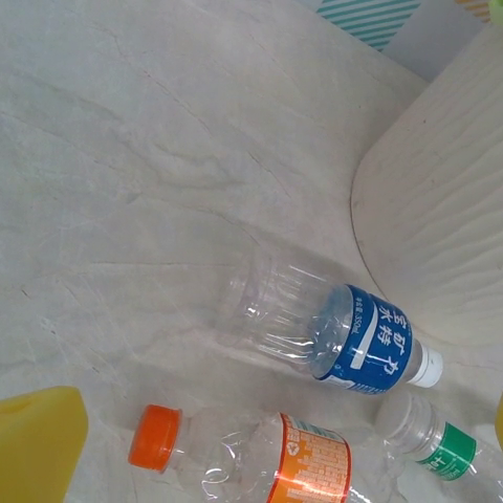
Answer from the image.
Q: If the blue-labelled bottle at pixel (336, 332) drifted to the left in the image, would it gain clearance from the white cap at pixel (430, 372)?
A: Yes.
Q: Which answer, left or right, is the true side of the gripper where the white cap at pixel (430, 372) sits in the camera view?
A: Right.
